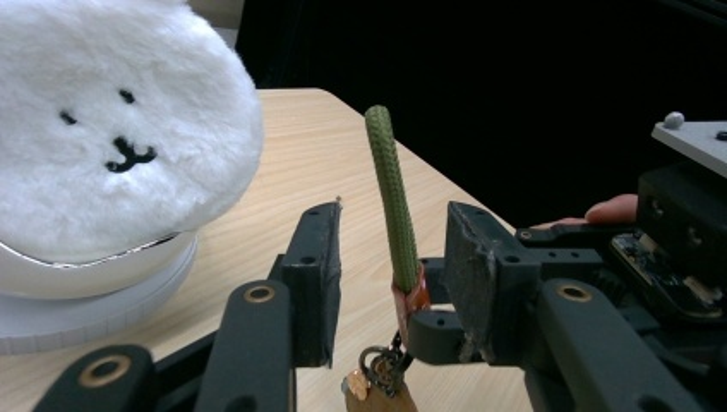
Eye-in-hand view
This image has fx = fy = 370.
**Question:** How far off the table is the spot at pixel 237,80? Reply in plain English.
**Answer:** Relative to the table, the height of the spot at pixel 237,80 is 15.0 cm.

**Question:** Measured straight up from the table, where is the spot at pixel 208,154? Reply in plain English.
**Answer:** The spot at pixel 208,154 is 11.3 cm above the table.

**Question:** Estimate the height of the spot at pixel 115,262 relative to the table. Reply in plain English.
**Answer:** The spot at pixel 115,262 is 6.6 cm above the table.

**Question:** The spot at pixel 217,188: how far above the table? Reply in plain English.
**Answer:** Relative to the table, the height of the spot at pixel 217,188 is 9.8 cm.

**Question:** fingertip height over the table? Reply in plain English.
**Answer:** To bring its tips level with the table, the hand must descend 16.7 cm.

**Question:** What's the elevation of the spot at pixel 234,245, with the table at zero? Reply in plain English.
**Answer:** Relative to the table, the height of the spot at pixel 234,245 is 0.0 cm.

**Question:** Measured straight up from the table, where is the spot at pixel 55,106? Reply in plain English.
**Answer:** Measured up from the table, the spot at pixel 55,106 is at 12.3 cm.

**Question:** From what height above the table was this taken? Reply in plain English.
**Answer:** The camera is 23.1 cm above the table.

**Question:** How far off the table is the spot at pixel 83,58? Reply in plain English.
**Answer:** The spot at pixel 83,58 is 14.7 cm above the table.

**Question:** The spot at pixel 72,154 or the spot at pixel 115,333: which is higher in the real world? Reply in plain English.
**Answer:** Of the spot at pixel 72,154 and the spot at pixel 115,333, the spot at pixel 72,154 is higher.

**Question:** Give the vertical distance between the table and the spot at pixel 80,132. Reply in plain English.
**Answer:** Relative to the table, the height of the spot at pixel 80,132 is 11.4 cm.

